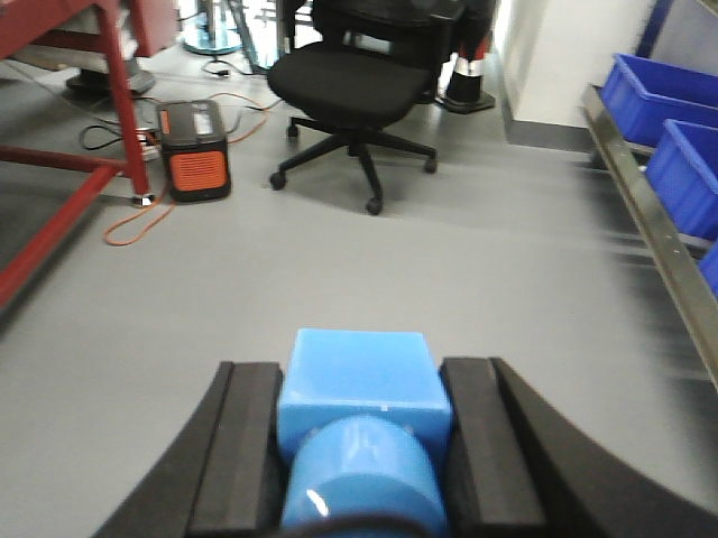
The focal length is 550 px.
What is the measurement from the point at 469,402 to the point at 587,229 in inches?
81.99

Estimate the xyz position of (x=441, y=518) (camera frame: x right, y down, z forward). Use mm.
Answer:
(13, 41, 87)

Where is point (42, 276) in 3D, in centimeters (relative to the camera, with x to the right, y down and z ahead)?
(-91.5, 7.1, 165.2)

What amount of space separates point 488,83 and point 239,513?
3.03m

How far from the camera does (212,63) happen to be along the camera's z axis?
2.90m

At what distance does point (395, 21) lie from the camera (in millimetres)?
1959

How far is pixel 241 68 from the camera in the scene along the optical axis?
2868mm

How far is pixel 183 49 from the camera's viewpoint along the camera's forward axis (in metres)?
3.03

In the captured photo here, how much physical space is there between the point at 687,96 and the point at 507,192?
0.68 meters

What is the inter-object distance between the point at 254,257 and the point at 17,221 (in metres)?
0.78

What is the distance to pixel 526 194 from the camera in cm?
216.4

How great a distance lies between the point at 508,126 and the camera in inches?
97.95

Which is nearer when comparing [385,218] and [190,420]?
[190,420]

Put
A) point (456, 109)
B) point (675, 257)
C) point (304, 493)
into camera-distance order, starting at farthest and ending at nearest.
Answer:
point (456, 109)
point (675, 257)
point (304, 493)

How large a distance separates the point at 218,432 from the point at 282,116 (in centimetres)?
252.3

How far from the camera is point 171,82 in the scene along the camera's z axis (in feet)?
8.90

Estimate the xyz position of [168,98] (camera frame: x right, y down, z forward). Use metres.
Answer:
(-0.855, -0.701, 2.571)

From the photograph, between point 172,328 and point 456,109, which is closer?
point 172,328

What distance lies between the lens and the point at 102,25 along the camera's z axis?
154.9cm

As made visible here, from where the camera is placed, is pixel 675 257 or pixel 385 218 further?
pixel 385 218

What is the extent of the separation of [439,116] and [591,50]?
0.71 metres

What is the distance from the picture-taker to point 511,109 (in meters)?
2.50

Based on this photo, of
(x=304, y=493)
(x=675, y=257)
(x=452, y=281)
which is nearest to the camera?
(x=304, y=493)
